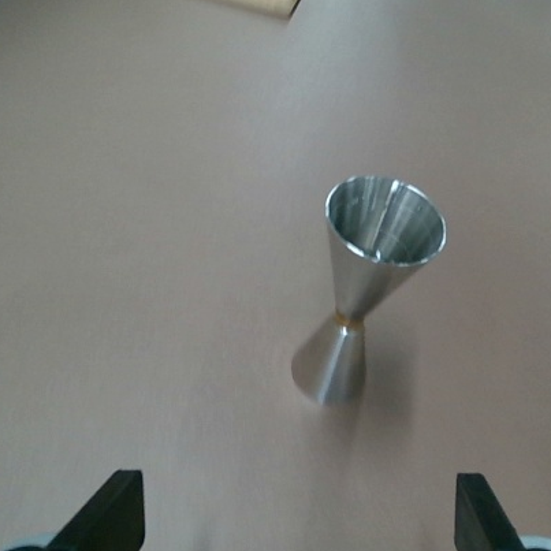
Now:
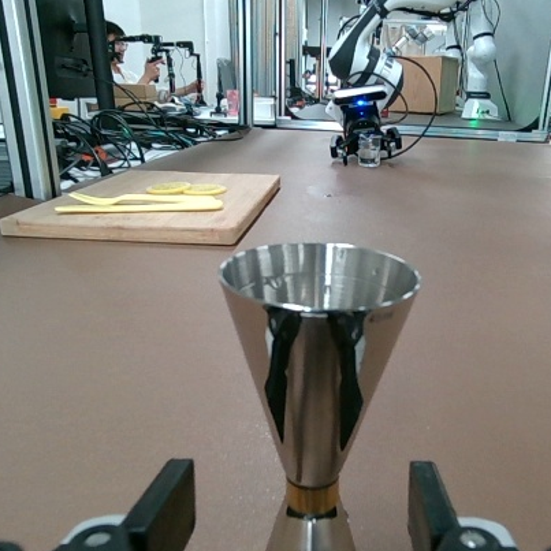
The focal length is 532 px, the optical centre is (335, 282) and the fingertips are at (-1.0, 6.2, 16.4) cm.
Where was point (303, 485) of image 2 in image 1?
[344, 314]
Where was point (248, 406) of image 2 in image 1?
[298, 207]
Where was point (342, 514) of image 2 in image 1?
[363, 332]
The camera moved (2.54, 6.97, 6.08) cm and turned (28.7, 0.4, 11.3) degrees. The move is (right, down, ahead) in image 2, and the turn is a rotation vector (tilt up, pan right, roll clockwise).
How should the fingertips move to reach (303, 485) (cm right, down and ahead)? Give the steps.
Match in image 1: (344, 314)
Lens distortion: small
Without the rotation = (344, 314) rotated by (-28.7, -0.4, -11.3) degrees = (379, 611)
Shift in y = 611 - 485 = 126 px
Pixels from centre = 611 - 282 = 329 px
Depth = (focal length * move down - pixels from centre * move ahead) / shift = (532 * 6.97 - 329 * 6.08) / 126 = (3708.04 - 2000.32) / 126 = 1707.72 / 126 = 13.6 cm
Right of the camera = (x - centre x) * depth / focal length = (303 - 335) * 13.6 / 532 = -0.8 cm
Down from the camera = (y - centre y) * depth / focal length = (485 - 282) * 13.6 / 532 = 5.2 cm
From the fingertips = (right, down, depth) - fingertips = (-0.8, 5.2, 13.6) - (-1.0, 6.2, 16.4) = (0.2, -1.0, -2.8) cm
Between the fingers? maybe
